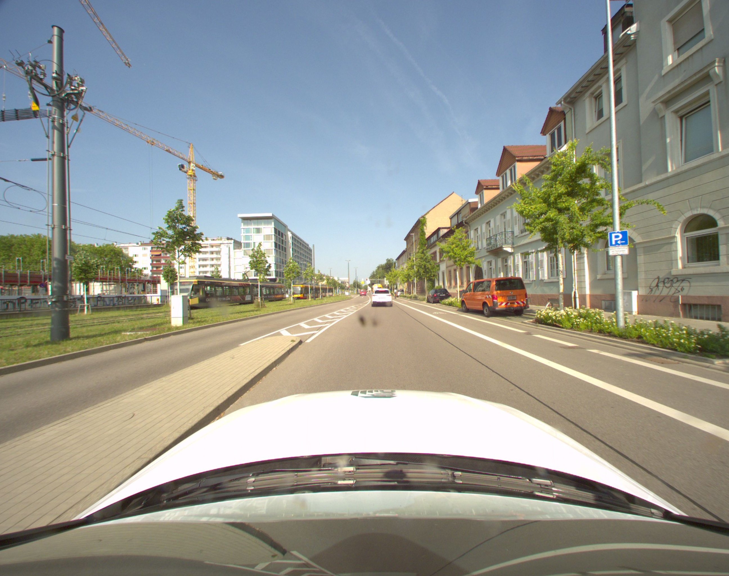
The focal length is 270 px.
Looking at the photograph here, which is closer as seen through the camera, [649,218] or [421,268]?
[649,218]

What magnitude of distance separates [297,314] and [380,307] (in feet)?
29.6

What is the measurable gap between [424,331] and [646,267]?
9.18 m

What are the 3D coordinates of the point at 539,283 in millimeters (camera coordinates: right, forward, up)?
(10902, 17505, 209)

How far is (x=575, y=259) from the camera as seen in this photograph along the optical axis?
564 inches

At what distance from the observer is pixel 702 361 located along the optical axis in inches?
206

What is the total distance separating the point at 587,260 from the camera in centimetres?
1376

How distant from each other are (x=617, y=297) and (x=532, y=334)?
21.1ft

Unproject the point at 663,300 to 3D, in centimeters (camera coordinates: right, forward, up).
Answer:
(1095, 1017, -52)

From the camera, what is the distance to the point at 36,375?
16.7ft

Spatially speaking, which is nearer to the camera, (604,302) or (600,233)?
(600,233)

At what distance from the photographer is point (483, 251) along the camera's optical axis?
25.8 m

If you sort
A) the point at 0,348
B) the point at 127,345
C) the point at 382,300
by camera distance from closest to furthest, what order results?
the point at 127,345
the point at 0,348
the point at 382,300

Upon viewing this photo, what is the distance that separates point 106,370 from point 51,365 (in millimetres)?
1559

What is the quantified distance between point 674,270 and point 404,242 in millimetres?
64320

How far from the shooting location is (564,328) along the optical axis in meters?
9.19

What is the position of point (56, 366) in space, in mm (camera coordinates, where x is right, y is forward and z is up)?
(-6745, 5883, -1694)

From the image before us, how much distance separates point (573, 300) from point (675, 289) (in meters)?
4.74

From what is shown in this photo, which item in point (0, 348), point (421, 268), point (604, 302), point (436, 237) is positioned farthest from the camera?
point (436, 237)

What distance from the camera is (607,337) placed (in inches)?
304

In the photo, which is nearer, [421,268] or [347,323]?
[347,323]

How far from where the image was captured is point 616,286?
1223cm

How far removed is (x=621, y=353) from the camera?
20.6ft
